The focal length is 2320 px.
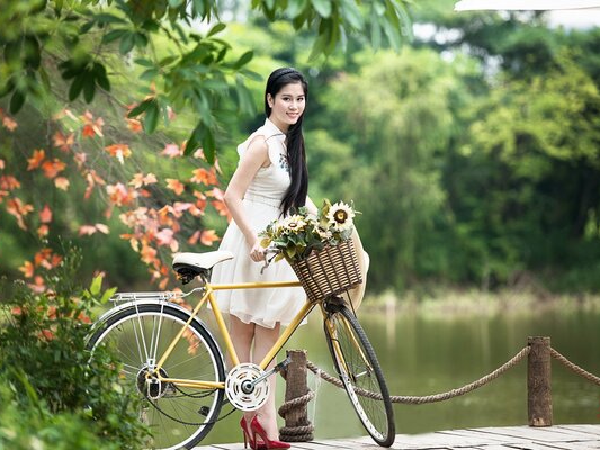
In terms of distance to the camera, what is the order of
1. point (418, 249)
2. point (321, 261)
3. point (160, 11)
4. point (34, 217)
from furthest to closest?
point (418, 249)
point (34, 217)
point (321, 261)
point (160, 11)

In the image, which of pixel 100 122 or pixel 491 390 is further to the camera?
pixel 491 390

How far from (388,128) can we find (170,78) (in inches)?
1738

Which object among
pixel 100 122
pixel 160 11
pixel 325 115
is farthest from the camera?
pixel 325 115

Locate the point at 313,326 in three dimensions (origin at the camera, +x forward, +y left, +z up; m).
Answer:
(45.13, -0.26, -1.98)

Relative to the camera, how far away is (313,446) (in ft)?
31.9

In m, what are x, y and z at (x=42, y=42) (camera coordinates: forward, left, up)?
(7.55, 0.84, 0.59)

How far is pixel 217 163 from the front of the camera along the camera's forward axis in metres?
13.3

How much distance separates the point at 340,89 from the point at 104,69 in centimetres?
4709

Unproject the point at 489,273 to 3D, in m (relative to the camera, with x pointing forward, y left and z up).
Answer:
(58.70, -4.78, -1.24)

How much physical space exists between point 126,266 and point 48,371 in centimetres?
4146

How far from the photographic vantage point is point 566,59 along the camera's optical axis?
2313 inches

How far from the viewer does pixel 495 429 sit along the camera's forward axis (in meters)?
10.6

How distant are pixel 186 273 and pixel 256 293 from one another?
0.38 meters

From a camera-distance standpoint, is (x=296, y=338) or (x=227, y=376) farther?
(x=296, y=338)

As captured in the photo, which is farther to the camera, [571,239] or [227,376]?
[571,239]

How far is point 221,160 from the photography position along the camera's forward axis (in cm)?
1366

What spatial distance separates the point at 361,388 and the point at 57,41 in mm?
1754

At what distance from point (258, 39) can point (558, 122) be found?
8.96 metres

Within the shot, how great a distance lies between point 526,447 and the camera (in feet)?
31.0

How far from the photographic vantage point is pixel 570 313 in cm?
5001

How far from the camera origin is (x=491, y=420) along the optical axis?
23965 mm

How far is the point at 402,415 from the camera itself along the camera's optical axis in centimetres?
2547
